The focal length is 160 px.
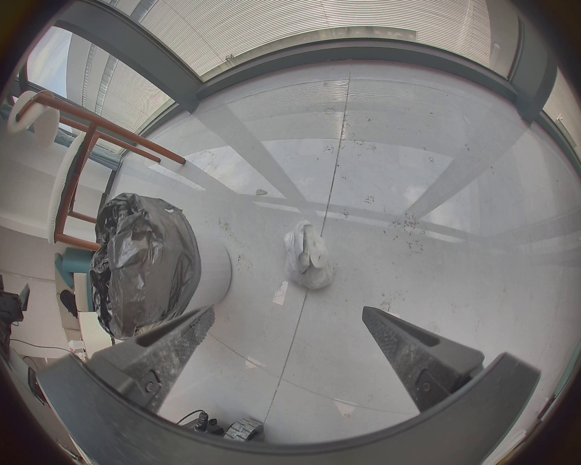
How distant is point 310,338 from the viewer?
266 millimetres

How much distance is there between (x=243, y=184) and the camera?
0.386 m

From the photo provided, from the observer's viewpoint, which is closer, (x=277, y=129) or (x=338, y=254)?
(x=338, y=254)

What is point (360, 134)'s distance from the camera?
291mm

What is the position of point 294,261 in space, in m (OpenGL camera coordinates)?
(0.008, -0.044, -0.242)

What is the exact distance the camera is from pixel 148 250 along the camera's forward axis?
0.153 m

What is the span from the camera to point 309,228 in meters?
0.217

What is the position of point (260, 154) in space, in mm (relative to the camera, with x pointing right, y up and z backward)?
(-76, 207, -383)

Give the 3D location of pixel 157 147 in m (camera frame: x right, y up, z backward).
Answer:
(-0.479, 0.310, -0.416)

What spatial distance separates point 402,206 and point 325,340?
28.5cm

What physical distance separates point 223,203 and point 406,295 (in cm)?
46.2

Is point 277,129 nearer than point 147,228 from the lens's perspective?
No

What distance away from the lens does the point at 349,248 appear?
269 mm

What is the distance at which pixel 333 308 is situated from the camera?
0.858 ft

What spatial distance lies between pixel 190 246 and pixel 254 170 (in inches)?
9.86

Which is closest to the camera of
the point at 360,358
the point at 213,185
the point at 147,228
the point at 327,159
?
the point at 147,228

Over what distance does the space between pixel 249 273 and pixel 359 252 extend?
0.765 ft

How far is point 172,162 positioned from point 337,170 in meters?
0.744

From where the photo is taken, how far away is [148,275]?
0.488ft

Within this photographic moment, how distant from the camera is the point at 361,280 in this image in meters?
0.253

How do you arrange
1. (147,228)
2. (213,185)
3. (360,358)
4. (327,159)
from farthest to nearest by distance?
(213,185) → (327,159) → (360,358) → (147,228)

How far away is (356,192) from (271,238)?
0.193 metres

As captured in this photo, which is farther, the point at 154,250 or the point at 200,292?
the point at 200,292
